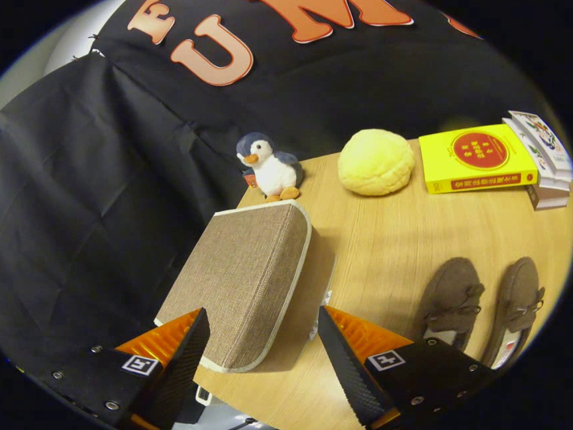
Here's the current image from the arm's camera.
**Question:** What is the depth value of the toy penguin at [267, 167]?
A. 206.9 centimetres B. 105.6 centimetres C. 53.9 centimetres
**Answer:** C

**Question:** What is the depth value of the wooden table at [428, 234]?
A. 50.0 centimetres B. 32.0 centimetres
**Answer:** B

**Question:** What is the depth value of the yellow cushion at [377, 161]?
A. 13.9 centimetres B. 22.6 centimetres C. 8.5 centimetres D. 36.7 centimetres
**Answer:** D

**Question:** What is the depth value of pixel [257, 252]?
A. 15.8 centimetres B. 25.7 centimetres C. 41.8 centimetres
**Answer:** B

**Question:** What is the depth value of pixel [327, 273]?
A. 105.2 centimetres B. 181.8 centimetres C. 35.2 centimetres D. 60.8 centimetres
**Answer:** C

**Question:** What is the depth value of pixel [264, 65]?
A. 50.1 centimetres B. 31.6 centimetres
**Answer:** A

